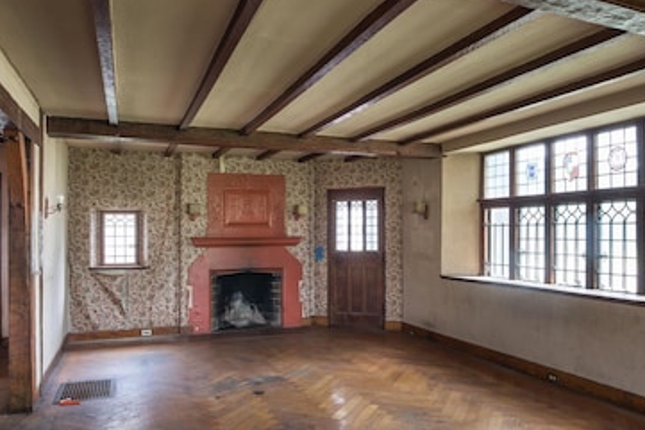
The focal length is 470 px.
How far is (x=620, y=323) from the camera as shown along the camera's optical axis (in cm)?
398

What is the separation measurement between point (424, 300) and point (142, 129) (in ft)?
13.6

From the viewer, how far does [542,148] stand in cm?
530

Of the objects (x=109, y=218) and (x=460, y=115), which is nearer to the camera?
(x=460, y=115)

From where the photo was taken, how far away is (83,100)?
14.1 feet

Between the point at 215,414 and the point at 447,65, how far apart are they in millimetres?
3156

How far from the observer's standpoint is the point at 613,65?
3356mm

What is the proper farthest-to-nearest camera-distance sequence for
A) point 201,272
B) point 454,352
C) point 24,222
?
point 201,272
point 454,352
point 24,222

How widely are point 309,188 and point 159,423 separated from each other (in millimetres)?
4562

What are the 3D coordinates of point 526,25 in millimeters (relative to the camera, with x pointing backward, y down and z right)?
(-2723, -1054, 1145)

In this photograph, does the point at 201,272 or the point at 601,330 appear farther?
the point at 201,272

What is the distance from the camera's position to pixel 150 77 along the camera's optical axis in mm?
3668

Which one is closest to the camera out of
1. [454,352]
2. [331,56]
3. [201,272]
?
[331,56]

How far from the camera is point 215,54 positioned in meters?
3.18

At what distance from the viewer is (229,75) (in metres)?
3.63

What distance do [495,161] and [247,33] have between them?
407cm

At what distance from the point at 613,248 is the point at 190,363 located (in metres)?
4.55

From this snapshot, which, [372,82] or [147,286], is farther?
[147,286]

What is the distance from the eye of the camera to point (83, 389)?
14.3ft

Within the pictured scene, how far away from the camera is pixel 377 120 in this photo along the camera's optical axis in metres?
5.00

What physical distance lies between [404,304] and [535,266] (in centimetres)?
208

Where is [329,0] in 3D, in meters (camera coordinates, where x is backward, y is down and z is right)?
(-2.49, -1.09, 0.04)

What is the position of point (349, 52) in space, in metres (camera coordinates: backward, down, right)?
(-2.96, -0.98, 0.17)
